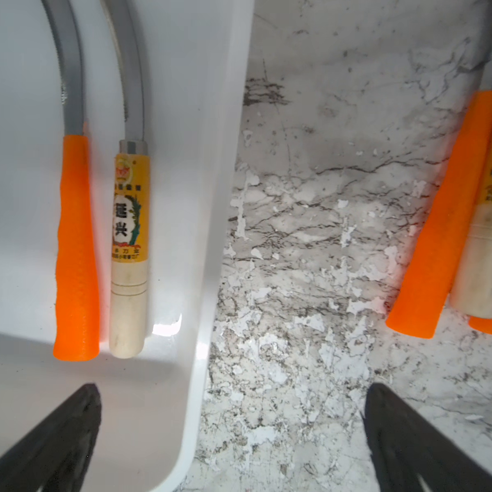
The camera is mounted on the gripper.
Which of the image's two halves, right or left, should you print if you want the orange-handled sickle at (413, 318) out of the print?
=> left
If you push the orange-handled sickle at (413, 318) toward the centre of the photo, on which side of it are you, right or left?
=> right
